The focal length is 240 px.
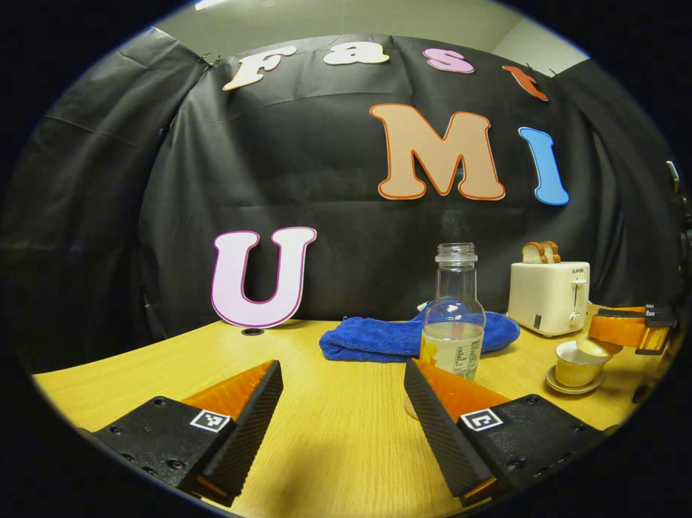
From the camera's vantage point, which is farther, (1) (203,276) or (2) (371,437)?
(1) (203,276)

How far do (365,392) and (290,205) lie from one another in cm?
59.2

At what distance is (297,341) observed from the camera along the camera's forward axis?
0.512m

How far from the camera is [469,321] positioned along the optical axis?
196 mm

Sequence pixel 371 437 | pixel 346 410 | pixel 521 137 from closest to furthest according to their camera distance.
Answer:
pixel 371 437, pixel 346 410, pixel 521 137

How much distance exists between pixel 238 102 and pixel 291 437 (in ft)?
3.522

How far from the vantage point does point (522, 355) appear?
0.318 metres

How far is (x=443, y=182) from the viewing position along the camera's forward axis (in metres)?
0.578

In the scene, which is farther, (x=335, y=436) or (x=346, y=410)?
(x=346, y=410)

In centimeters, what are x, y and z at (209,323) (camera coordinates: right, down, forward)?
(-44.3, 23.7, 65.6)

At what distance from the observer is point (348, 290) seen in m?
0.682

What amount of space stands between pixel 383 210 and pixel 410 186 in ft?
0.353

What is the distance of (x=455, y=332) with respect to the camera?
19.6 centimetres

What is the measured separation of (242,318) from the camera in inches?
23.81

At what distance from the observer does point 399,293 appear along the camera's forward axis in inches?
26.06

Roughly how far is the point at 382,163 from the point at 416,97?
31.5 cm

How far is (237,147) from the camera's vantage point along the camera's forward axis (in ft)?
2.220

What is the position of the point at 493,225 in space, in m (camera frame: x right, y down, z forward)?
(0.435, -0.113, 0.599)

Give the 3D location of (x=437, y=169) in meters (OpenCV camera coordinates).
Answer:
(0.248, -0.278, 0.572)

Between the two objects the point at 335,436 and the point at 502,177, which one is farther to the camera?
the point at 502,177

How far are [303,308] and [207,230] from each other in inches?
17.21

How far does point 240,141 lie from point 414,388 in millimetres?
883

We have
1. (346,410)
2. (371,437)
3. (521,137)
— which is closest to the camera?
(371,437)
